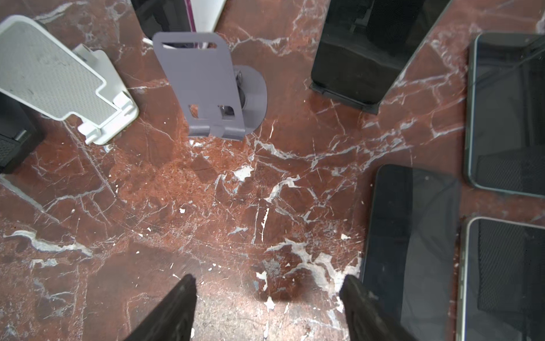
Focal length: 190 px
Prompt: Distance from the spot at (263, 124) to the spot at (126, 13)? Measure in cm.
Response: 24.7 cm

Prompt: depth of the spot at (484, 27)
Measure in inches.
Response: 8.4 in

